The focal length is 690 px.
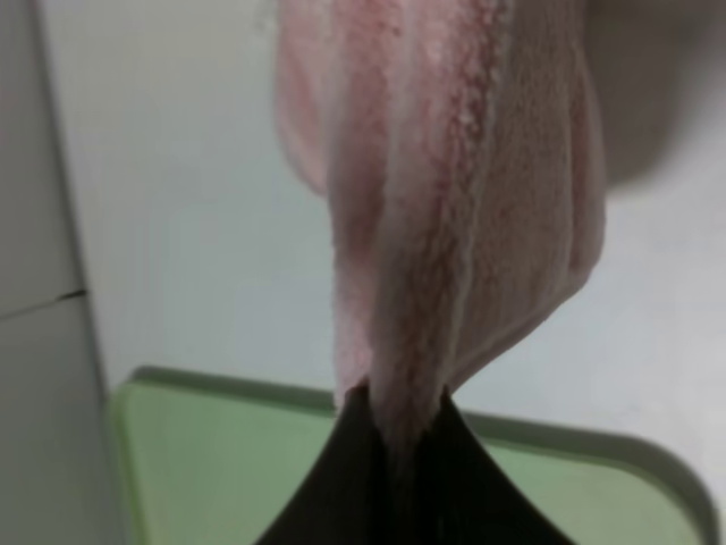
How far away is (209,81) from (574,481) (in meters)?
0.259

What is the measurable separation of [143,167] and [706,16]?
29.8 cm

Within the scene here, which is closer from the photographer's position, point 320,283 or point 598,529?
point 598,529

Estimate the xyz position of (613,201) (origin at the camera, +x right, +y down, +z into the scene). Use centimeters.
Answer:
(9.4, -2.5, 25.9)

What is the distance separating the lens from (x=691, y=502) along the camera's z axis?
0.914 feet

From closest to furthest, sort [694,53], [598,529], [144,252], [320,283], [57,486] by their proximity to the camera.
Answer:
[694,53]
[598,529]
[320,283]
[144,252]
[57,486]

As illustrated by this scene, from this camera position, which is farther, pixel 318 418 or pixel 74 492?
pixel 74 492

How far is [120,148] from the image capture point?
40.9 cm

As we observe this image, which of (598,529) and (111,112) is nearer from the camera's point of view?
(598,529)

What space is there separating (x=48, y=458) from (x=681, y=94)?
47.4 cm

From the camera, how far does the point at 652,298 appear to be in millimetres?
262

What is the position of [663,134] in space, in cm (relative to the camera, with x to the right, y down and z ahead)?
(10.5, -4.7, 24.2)

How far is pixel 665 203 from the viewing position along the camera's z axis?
0.818ft

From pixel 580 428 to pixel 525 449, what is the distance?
0.029 metres

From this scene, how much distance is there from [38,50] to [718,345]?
42.0 centimetres

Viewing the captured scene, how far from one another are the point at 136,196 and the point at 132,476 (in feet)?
0.737

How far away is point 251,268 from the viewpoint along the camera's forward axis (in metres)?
0.379

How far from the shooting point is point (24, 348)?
0.481 meters

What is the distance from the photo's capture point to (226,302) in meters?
0.399

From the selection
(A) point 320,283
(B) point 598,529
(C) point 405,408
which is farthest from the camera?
(A) point 320,283

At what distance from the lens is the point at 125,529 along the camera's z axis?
0.562m

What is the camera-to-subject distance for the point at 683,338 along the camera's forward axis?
0.856 feet

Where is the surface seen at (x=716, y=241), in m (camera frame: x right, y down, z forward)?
(0.124, -0.010, 0.244)
